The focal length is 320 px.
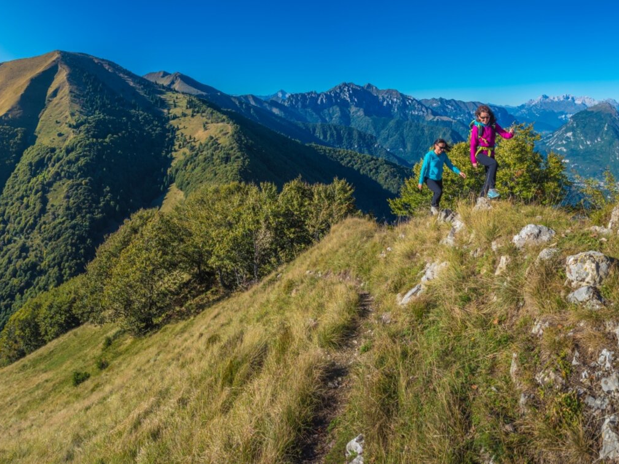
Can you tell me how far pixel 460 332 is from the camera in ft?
19.2

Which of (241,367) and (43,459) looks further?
(43,459)

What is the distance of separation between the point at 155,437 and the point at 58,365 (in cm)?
4014

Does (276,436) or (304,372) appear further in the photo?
(304,372)

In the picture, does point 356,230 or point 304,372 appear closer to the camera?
point 304,372

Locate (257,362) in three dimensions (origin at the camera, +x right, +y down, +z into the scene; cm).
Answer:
(-122, 303, 733)

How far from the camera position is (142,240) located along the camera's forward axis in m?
37.5

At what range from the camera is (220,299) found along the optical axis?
27393 millimetres

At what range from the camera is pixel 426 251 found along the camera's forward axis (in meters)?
9.37

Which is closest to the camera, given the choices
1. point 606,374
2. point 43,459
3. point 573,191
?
point 606,374

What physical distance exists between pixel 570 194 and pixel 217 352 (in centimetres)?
1073

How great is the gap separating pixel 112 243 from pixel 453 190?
54354mm

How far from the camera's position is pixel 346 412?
17.4 ft

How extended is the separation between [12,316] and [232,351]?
321ft

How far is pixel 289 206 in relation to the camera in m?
34.3

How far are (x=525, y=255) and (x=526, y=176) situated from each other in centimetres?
2214

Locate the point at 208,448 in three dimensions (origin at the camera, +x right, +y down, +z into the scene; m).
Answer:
(-1.62, 3.46, 4.99)

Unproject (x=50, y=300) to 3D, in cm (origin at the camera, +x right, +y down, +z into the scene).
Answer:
(-5931, 1564, 6888)

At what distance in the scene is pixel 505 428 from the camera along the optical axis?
409cm

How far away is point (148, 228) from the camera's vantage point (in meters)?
39.4

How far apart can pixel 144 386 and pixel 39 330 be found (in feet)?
250

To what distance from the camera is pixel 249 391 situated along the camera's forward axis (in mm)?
6064

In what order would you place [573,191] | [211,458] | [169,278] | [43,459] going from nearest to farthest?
[211,458]
[43,459]
[573,191]
[169,278]
